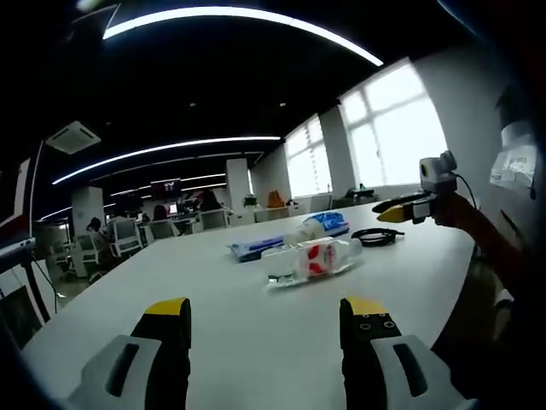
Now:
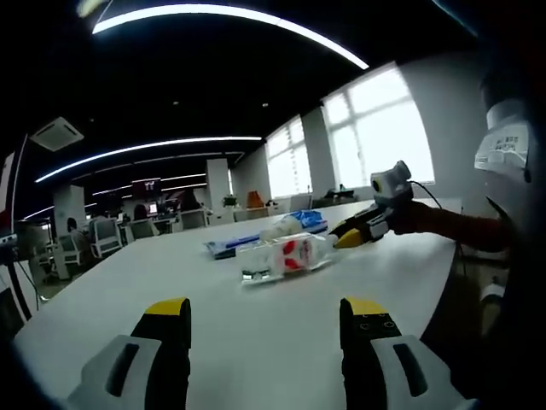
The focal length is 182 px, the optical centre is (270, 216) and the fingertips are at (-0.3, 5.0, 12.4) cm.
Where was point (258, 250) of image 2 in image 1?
[283, 254]
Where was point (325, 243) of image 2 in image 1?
[348, 247]
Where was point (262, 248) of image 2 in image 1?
[288, 252]
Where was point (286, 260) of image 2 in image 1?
[311, 264]
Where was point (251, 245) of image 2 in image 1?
[277, 249]
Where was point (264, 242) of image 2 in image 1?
[289, 246]
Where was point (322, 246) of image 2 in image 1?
[346, 250]
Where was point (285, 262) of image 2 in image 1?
[310, 266]
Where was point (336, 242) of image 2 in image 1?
[358, 246]
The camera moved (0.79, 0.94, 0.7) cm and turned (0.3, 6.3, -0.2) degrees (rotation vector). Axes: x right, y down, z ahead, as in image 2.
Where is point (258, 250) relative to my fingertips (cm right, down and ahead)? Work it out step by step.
Match in image 1: (283, 254)
Lens distortion: small
Corrected for the turn = (283, 254) rotated by (-0.3, -6.3, 0.2) degrees = (263, 255)
Disparity in x = 263 - 258 = 5 px, too small to triangulate
Estimated depth: about 26.6 cm
Right of the camera = (x - centre x) * depth / focal length = (258 - 270) * 26.6 / 182 = -1.8 cm
Down from the camera = (y - centre y) * depth / focal length = (250 - 216) * 26.6 / 182 = 5.0 cm
From the fingertips = (right, down, depth) - fingertips = (-1.8, 5.0, 26.6) - (-0.3, 5.0, 12.4) = (-1.5, 0.0, 14.2) cm
Would the fingertips close on that exact spot? no
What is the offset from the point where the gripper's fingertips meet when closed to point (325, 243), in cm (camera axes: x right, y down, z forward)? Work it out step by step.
Match in image 1: (348, 247)
Lens distortion: small
Corrected for the turn = (348, 247) rotated by (-0.3, -6.3, 0.2) degrees = (325, 247)
Disparity in y = 247 - 243 = 4 px, too small to triangulate
Estimated depth: about 29.0 cm
Right of the camera: about 9.2 cm
Down from the camera: about 4.5 cm
From the fingertips = (right, down, depth) - fingertips = (9.2, 4.5, 29.0) - (-0.3, 5.0, 12.4) = (9.5, -0.5, 16.6) cm
Would the fingertips close on that exact spot? no
